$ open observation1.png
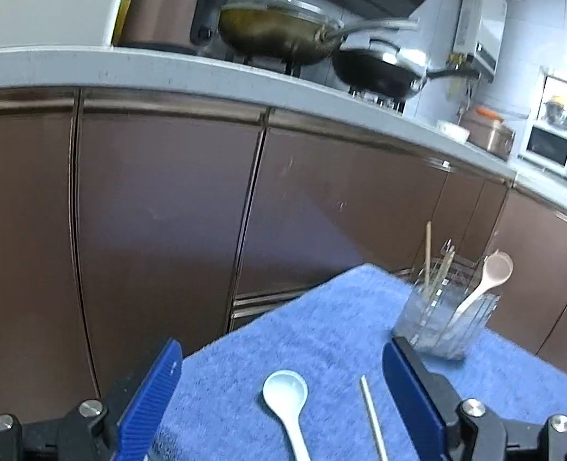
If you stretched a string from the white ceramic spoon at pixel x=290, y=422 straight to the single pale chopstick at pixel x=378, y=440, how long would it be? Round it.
approximately 11 centimeters
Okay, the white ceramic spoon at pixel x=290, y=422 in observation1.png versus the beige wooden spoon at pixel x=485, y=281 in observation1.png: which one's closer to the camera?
the white ceramic spoon
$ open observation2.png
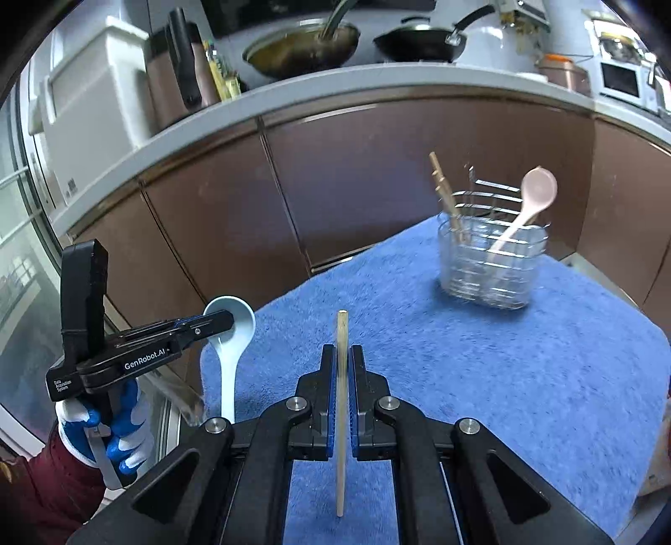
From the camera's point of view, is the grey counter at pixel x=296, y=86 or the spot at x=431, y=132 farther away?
the spot at x=431, y=132
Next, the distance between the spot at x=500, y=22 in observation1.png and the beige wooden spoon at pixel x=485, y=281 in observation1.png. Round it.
approximately 180 centimeters
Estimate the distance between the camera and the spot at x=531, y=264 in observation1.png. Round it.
approximately 106 centimeters
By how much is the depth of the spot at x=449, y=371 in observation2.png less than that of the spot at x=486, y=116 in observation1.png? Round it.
115 centimeters
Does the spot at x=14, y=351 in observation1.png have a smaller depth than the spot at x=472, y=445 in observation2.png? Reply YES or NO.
NO
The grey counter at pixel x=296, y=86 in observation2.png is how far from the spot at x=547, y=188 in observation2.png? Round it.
approximately 40 centimeters
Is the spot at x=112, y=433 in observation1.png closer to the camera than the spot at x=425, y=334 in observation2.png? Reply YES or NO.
YES
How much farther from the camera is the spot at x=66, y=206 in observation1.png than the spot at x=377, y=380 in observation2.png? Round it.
26 centimeters
